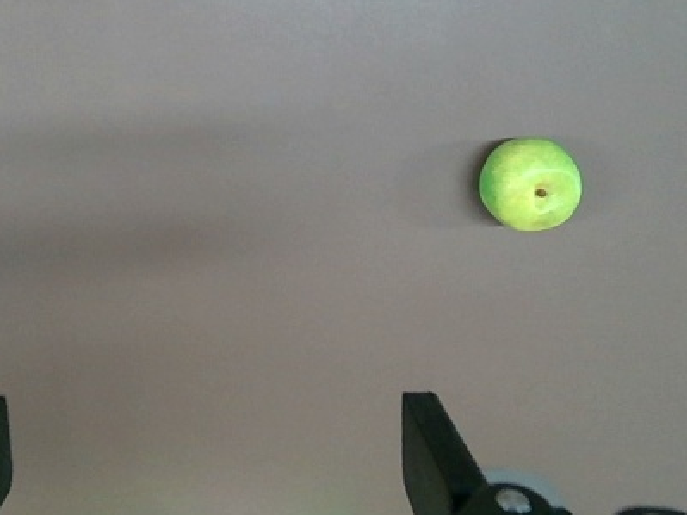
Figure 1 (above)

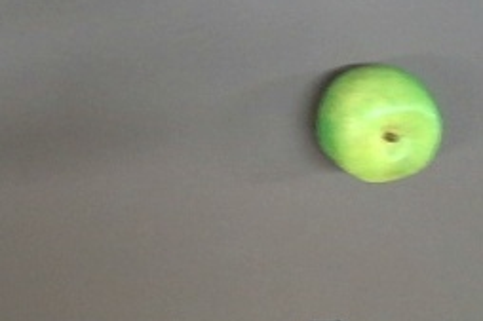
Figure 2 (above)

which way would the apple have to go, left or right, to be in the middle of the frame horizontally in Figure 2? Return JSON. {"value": "left"}
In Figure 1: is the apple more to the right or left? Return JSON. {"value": "right"}
